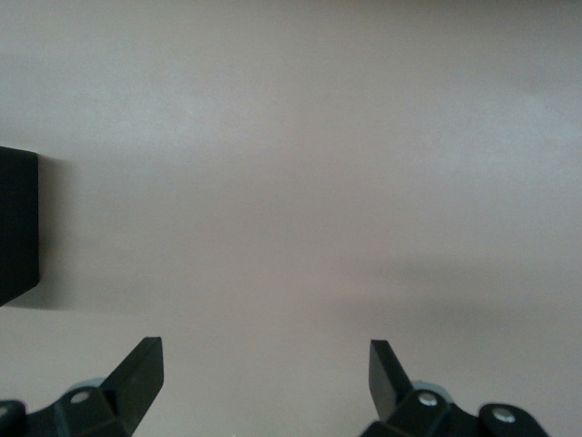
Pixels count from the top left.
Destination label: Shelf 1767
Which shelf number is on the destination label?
Shelf 1767
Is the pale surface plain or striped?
Plain
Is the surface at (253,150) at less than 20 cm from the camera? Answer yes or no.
no
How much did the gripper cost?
Can't tell from the photo.
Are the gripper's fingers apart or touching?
They're apart.
